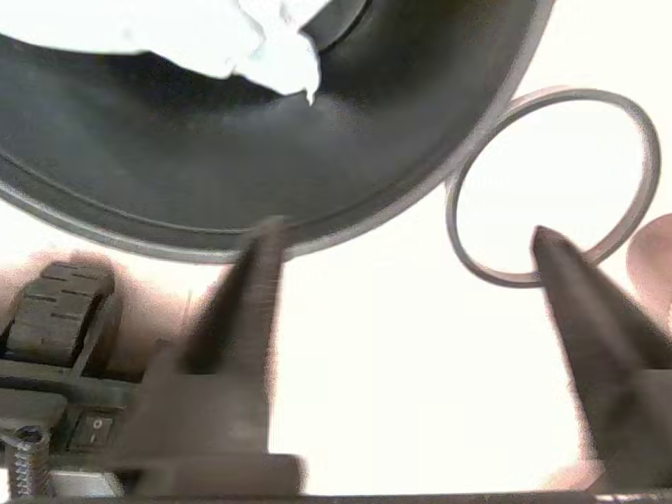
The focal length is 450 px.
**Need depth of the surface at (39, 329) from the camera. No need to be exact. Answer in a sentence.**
The camera sees the surface at (39, 329) at a depth of 41 centimetres.

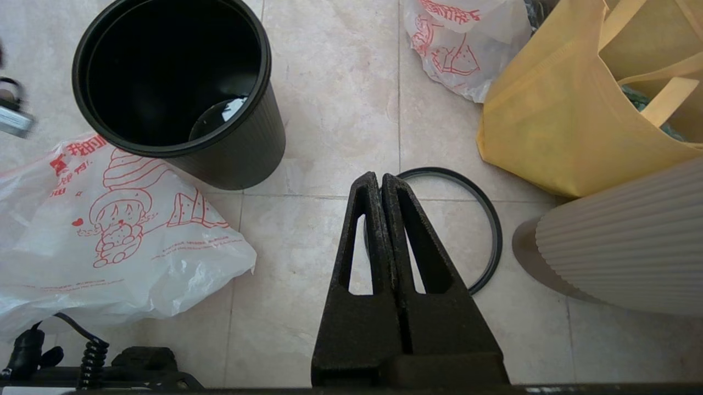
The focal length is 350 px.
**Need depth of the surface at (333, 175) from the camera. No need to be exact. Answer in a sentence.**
The camera sees the surface at (333, 175) at a depth of 68 centimetres.

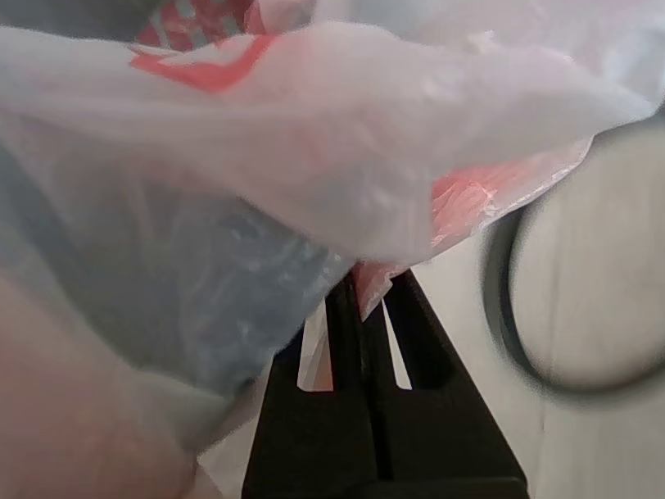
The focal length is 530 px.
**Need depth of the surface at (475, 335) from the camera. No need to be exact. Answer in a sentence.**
The camera sees the surface at (475, 335) at a depth of 43 centimetres.

